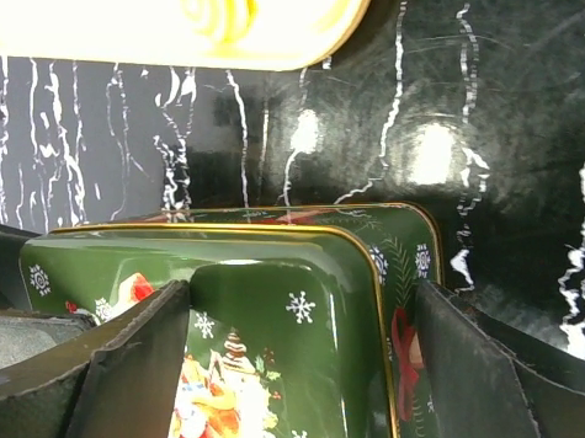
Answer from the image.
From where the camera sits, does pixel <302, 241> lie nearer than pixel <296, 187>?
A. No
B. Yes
B.
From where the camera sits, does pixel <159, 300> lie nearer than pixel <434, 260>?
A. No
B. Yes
B.
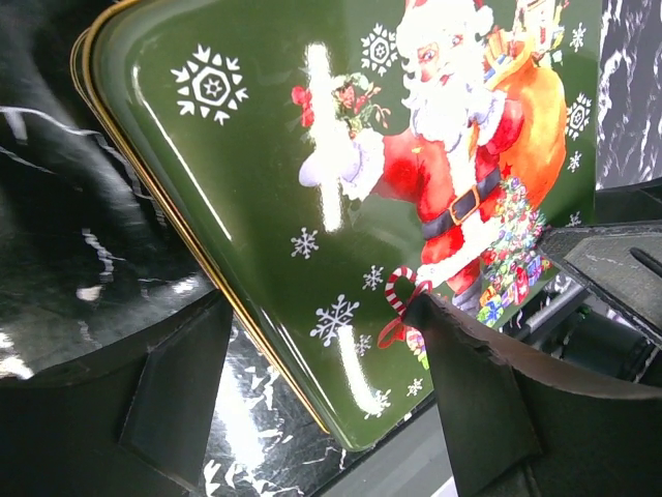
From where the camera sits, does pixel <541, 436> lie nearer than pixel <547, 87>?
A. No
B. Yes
B.
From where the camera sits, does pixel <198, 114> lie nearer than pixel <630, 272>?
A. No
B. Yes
B.
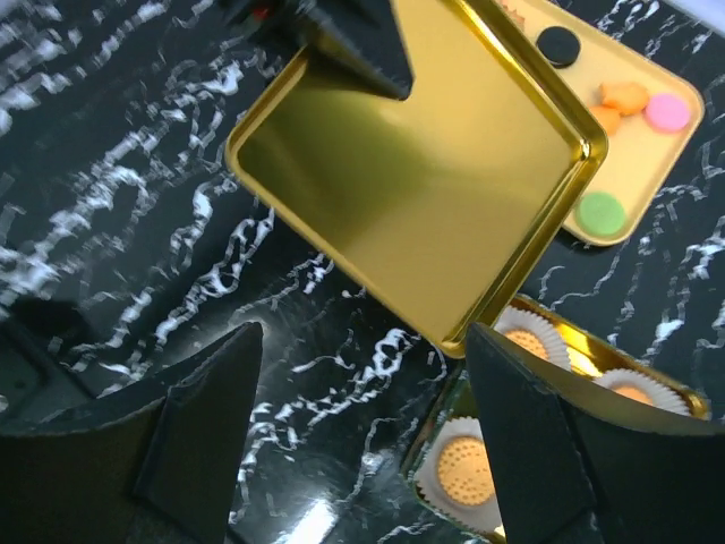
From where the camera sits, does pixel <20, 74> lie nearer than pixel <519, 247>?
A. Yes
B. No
B.
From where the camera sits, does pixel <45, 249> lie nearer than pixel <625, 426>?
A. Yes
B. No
B.
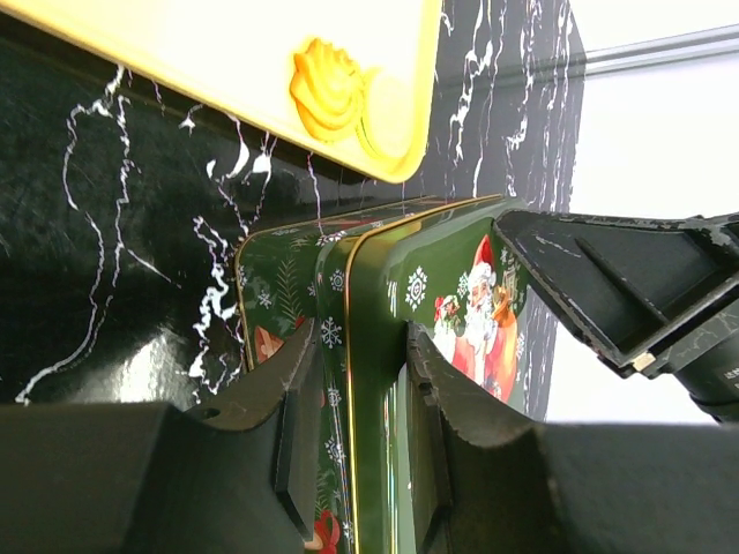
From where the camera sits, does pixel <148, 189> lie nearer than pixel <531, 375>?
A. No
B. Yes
B.
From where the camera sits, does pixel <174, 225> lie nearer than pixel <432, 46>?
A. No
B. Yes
B.
